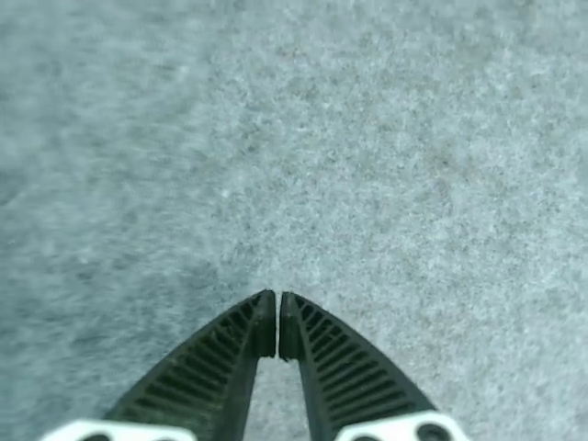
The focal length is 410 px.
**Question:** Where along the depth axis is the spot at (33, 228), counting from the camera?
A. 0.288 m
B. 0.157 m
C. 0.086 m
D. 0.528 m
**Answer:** B

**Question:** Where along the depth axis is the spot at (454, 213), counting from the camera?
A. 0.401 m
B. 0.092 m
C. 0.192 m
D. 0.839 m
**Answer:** C

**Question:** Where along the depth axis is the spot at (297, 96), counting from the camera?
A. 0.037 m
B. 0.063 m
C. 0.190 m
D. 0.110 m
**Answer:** C

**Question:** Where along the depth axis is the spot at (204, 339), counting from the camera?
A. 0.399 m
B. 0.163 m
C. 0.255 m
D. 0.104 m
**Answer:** D

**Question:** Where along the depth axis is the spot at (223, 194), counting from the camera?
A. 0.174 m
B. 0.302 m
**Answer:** A

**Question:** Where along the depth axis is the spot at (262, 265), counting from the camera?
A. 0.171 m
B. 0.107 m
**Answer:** A

